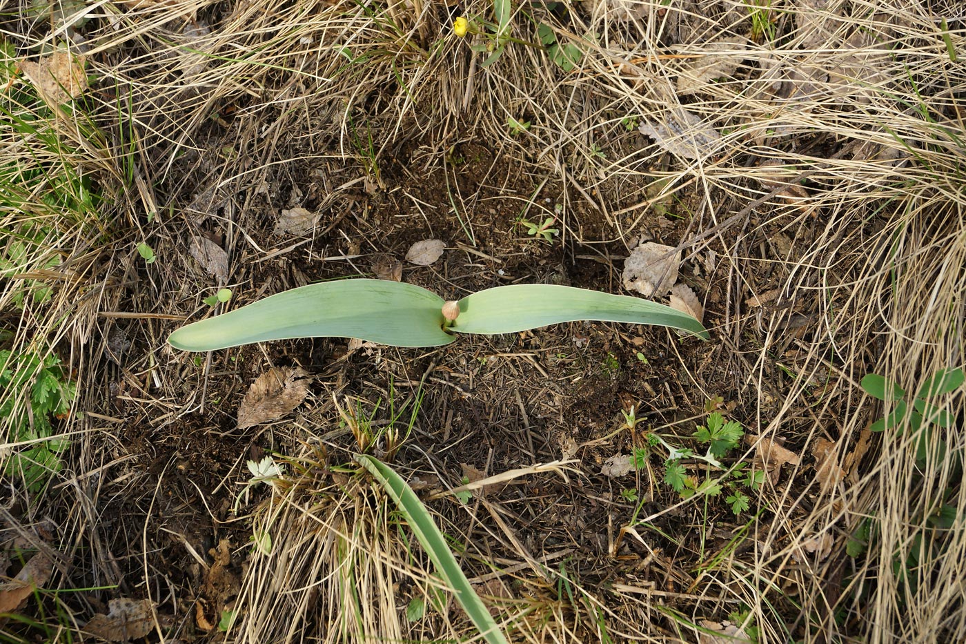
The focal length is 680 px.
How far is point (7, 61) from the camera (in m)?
0.399
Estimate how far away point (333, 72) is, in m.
0.400
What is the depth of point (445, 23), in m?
0.394
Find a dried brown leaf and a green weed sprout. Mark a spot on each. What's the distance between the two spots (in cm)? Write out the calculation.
Dried brown leaf: at (217, 587), depth ≈ 34.9 cm
Green weed sprout: at (415, 314), depth ≈ 34.0 cm
Gap in the image plane ≈ 17.3 cm
Depth gap = 34.9 − 34.0 = 0.9 cm
Distance = √(gap in the image plane² + depth gap²) = √(17.3² + 0.9²) = 17.3 cm
